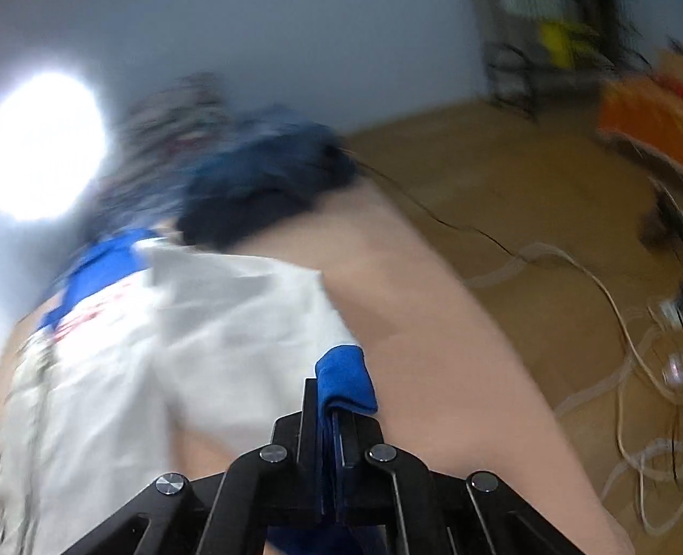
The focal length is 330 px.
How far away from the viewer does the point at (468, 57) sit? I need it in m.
1.618 m
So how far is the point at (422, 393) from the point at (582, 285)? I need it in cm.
73.6 cm
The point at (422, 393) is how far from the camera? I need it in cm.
26.2 cm
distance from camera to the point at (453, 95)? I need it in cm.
175.3 cm
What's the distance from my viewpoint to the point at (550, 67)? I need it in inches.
49.8 in
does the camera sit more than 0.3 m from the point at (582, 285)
yep
